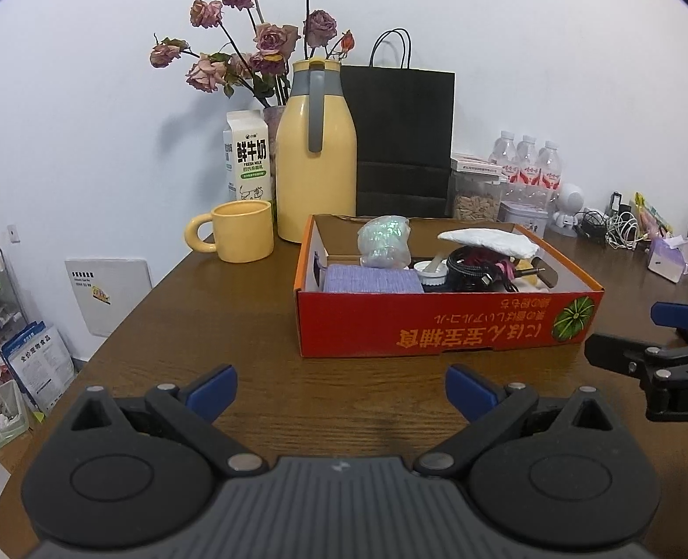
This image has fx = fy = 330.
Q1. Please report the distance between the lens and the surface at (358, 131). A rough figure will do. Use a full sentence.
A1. Along the camera's viewing axis, the surface at (358, 131) is 607 millimeters out.

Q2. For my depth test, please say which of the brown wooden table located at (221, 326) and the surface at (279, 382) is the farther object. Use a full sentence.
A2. Depth comparison of the brown wooden table located at (221, 326) and the surface at (279, 382): the farther is the brown wooden table located at (221, 326).

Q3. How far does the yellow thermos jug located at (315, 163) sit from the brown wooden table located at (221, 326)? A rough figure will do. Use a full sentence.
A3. Taking depth into account, the brown wooden table located at (221, 326) and the yellow thermos jug located at (315, 163) are 289 millimeters apart.

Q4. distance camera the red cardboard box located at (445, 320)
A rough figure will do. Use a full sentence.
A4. The depth of the red cardboard box located at (445, 320) is 277 millimeters.

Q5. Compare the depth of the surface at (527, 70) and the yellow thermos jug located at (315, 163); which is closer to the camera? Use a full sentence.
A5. Comparing how far the surface at (527, 70) and the yellow thermos jug located at (315, 163) are from the camera, the nearer is the yellow thermos jug located at (315, 163).

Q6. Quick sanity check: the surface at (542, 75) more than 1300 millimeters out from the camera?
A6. no

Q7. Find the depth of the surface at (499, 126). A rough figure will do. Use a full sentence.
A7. The distance from the camera to the surface at (499, 126) comes out to 663 millimeters.

